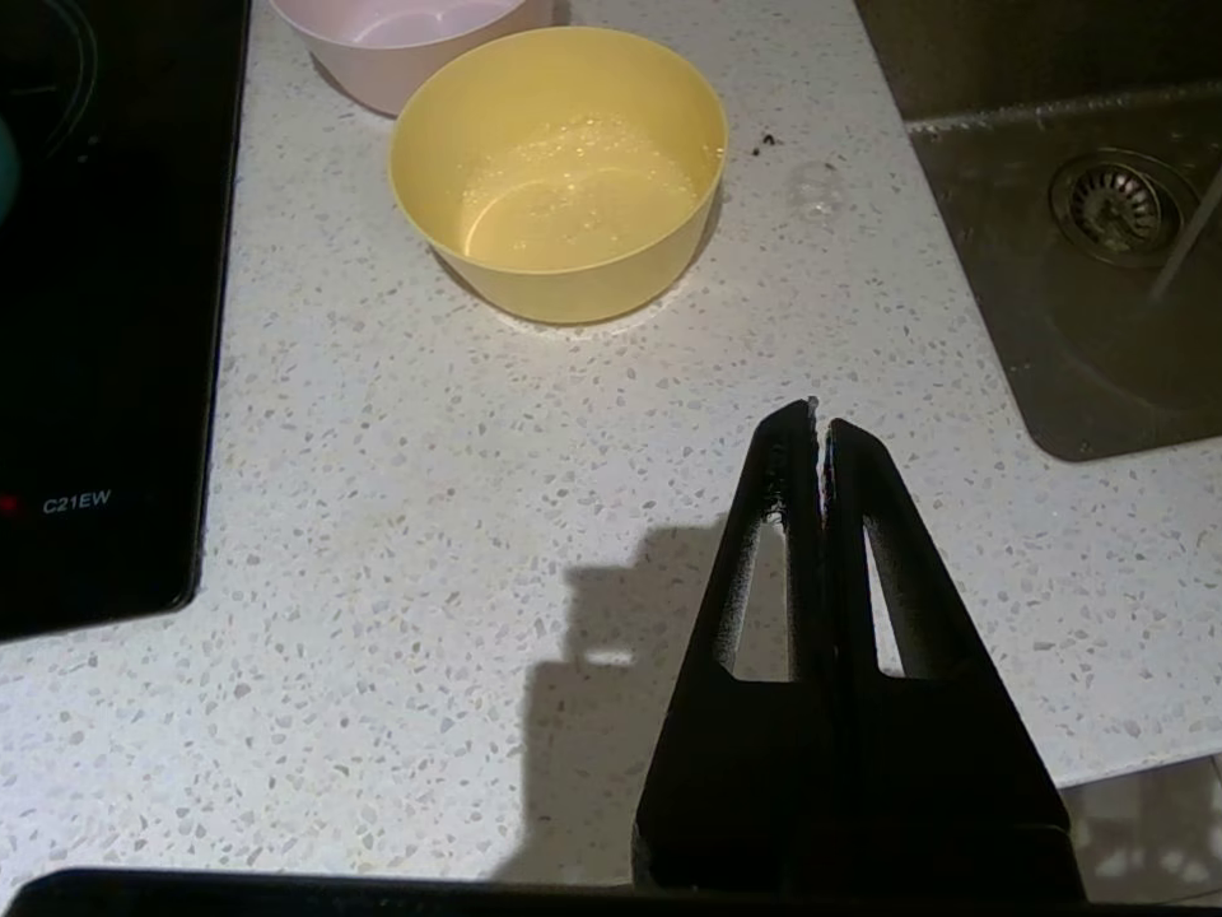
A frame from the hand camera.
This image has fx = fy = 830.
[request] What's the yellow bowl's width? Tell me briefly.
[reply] 4.7 inches wide.
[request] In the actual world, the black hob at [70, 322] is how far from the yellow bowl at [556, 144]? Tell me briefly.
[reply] Approximately 7.7 inches.
